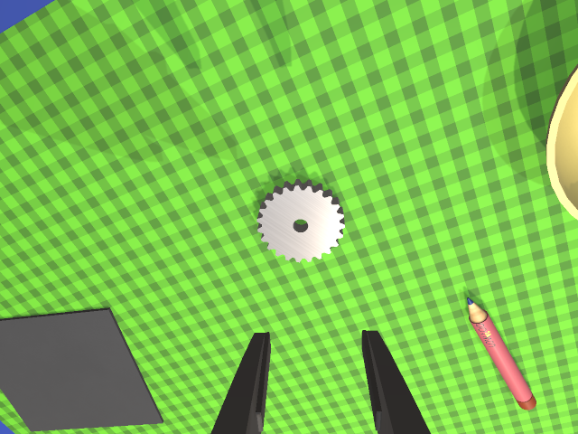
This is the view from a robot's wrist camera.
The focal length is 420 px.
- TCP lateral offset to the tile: Left by 15.7 cm.
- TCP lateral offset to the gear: Left by 0.4 cm.
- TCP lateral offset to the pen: Right by 10.9 cm.
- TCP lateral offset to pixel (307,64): Left by 0.4 cm.
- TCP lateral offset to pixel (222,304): Left by 5.1 cm.
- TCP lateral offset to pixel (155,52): Left by 7.0 cm.
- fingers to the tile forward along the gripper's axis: 9.7 cm.
